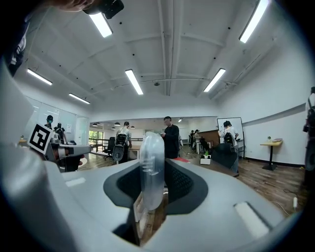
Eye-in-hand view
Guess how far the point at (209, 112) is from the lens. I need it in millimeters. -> 3487
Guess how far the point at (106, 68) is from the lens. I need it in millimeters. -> 2091
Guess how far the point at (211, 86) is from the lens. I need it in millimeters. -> 2138
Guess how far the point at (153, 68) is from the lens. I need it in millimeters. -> 2335
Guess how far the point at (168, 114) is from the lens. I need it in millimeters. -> 3699
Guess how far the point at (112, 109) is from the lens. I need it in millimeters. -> 4036
